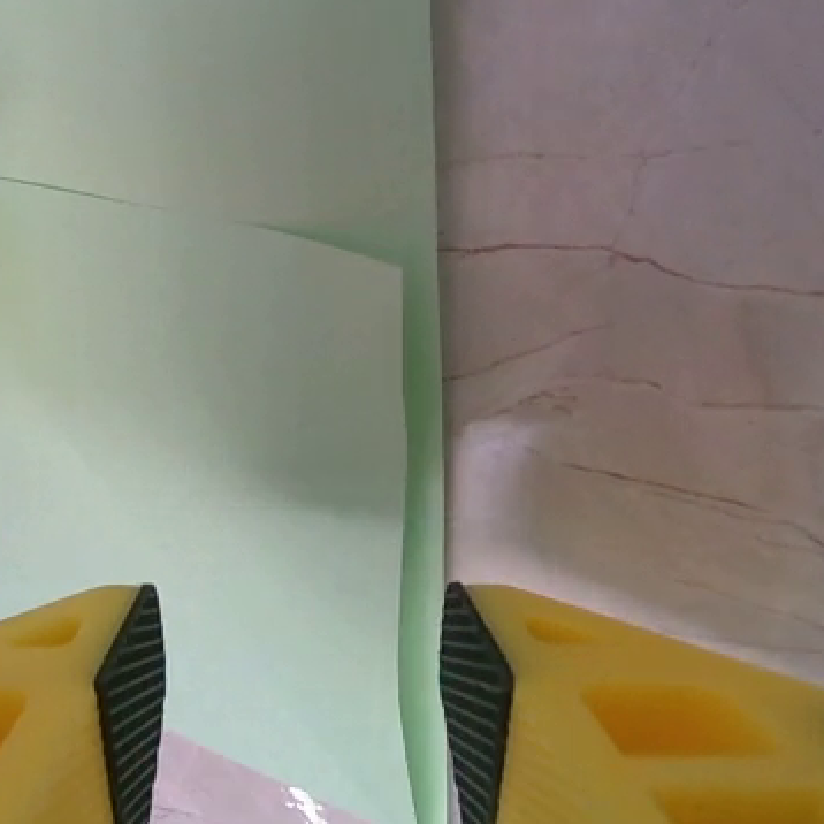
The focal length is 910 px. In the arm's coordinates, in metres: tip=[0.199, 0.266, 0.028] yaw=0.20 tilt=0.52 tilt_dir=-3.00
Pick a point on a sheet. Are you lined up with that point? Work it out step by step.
Sheet: at (162, 10)
Going straight down, the gripper lands at: (383, 517)
Offset right in the picture ≈ -0.026 m
Offset up in the picture ≈ 0.057 m
Picture right, in the arm's axes = (cos(yaw), sin(yaw)) = (cos(0.20), sin(0.20)) = (0.980, 0.199)
Picture up, in the arm's axes = (-sin(yaw), cos(yaw)) = (-0.199, 0.980)
Move = offset right × picture right + offset up × picture up = -0.026 × (0.980, 0.199) + 0.057 × (-0.199, 0.980) = (-0.037, 0.051) m
Goal = tip + move = (0.199, 0.266) + (-0.037, 0.051) = (0.162, 0.317) m
Length of the move = √((-0.037)² + 0.051²) = 0.063 m
Lined up (within 0.02 m)? 0.063 ≥ 0.02, so no
